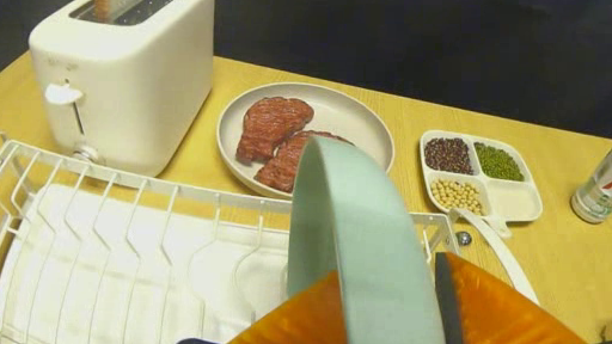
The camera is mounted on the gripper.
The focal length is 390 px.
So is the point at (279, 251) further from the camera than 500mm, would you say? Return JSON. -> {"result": false}
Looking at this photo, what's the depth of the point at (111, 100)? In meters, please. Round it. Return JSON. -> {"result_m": 0.29}
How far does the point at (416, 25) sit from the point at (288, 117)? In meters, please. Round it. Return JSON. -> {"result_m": 0.32}
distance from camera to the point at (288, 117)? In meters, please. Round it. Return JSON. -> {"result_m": 0.46}
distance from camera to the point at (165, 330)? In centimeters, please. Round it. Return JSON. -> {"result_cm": 27}
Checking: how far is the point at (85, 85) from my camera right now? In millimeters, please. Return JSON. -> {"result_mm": 273}
